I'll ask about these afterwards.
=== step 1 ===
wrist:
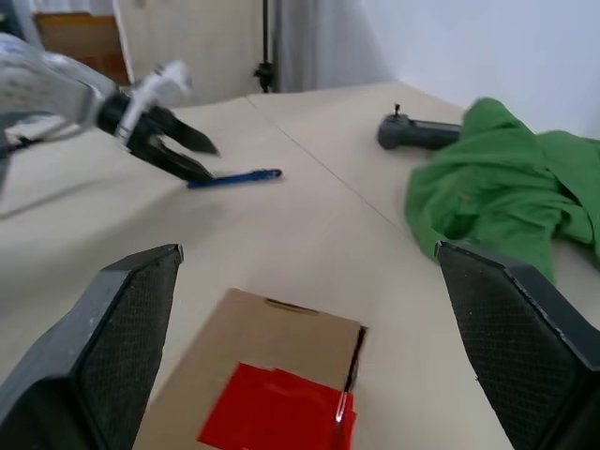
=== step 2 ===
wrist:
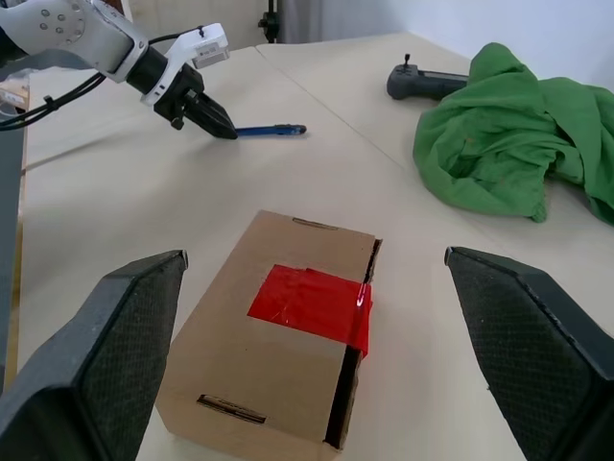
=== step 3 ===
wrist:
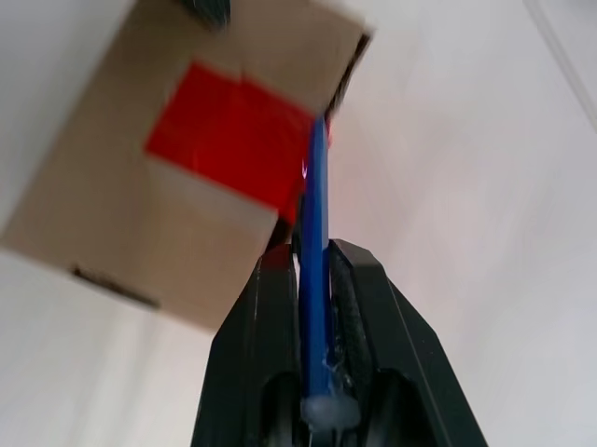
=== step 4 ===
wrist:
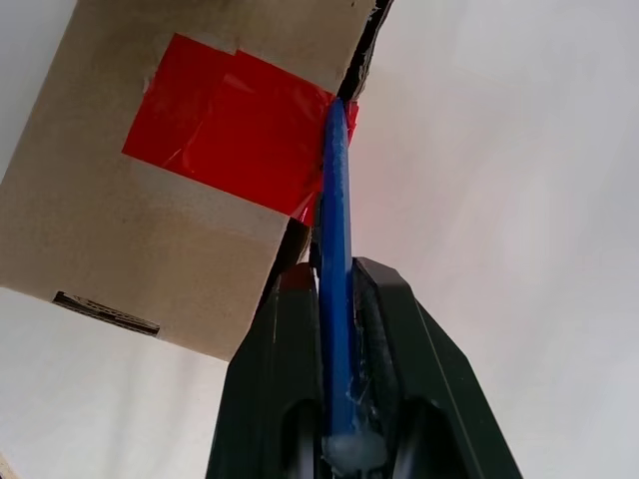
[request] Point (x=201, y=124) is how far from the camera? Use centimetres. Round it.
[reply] 12
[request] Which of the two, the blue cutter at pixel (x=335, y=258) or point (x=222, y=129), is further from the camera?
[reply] point (x=222, y=129)
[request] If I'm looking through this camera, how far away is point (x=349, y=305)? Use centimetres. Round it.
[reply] 8
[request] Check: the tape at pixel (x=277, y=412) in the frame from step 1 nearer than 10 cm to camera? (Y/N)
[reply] N
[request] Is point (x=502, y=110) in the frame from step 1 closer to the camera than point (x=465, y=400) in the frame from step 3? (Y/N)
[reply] N
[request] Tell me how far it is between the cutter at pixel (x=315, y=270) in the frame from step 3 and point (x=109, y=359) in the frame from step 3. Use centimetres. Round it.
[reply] 16
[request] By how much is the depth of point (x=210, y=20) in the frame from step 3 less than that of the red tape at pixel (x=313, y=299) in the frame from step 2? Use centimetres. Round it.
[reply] 8
